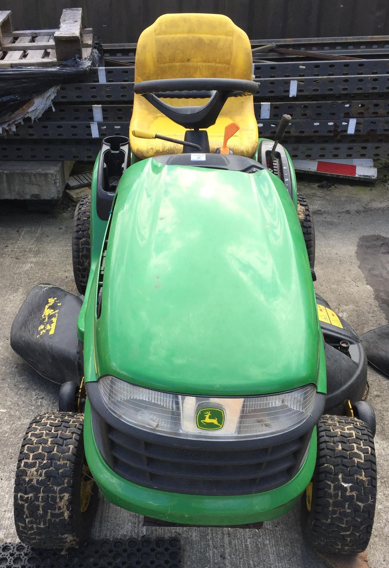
**Question:** please estimate depth for the black front bumper
Report lengths in m. Digits only.
**Answer:** 1.81

**Question:** Let me check the distance from the green mower hood seen at (207, 285) to the clear headlight lens seen at (205, 411). Report lengths in m. Digits only.
**Answer:** 0.31

**Question:** From this vantage point, how far off is the clear headlight lens (m)? Digits only.
**Answer:** 1.75

